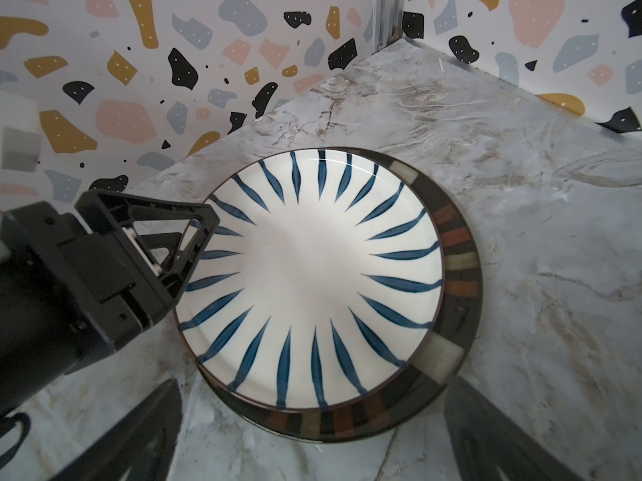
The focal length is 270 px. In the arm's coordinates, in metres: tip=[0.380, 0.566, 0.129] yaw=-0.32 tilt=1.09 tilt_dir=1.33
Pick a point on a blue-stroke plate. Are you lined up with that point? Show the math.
Blue-stroke plate: pixel (310, 303)
Going straight down, the gripper lands at: (329, 413)
Offset right in the picture ≈ -0.013 m
Offset up in the picture ≈ 0.066 m
Picture right, in the arm's axes = (cos(yaw), sin(yaw)) = (cos(-0.32), sin(-0.32)) = (0.949, -0.315)
Picture up, in the arm's axes = (-sin(yaw), cos(yaw)) = (0.315, 0.949)
Move = offset right × picture right + offset up × picture up = -0.013 × (0.949, -0.315) + 0.066 × (0.315, 0.949) = (0.008, 0.067) m
New position = tip + move = (0.380, 0.566) + (0.008, 0.067) = (0.388, 0.633) m
Distance to move = √(0.008² + 0.067²) = 0.067 m
Lined up (within 0.02 m)? 0.067 ≥ 0.02, so no
